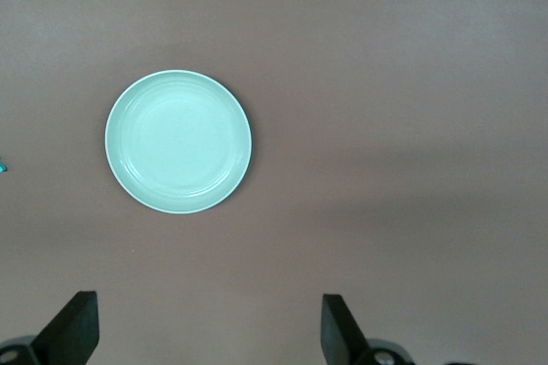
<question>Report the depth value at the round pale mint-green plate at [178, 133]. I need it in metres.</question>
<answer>0.533</answer>
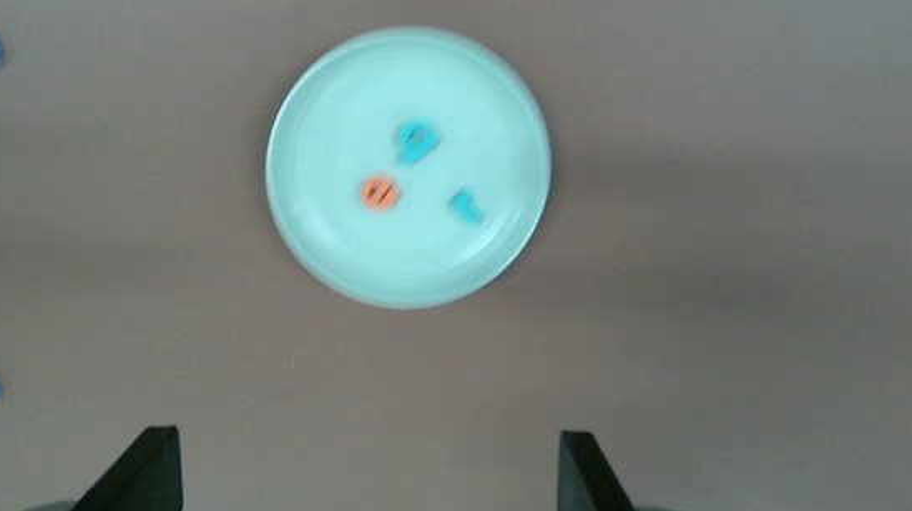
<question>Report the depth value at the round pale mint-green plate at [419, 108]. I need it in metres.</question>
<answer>0.458</answer>
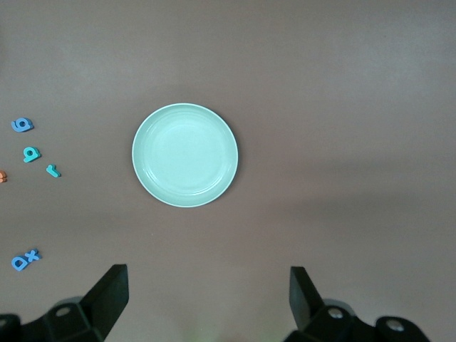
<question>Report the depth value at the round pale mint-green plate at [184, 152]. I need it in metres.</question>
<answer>0.534</answer>
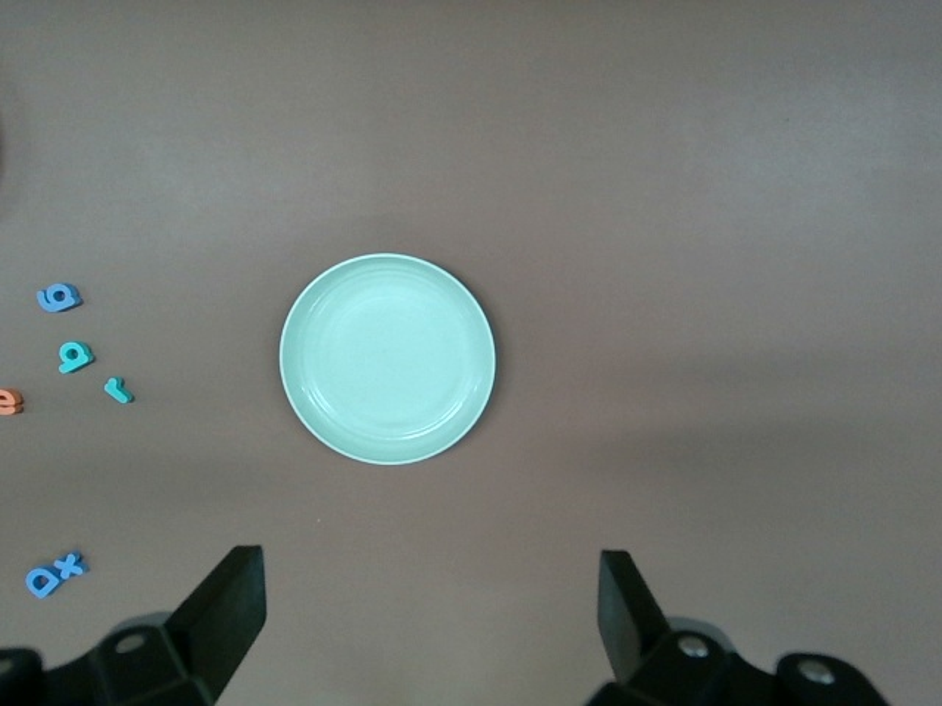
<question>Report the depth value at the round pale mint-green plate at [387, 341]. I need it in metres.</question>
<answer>0.541</answer>
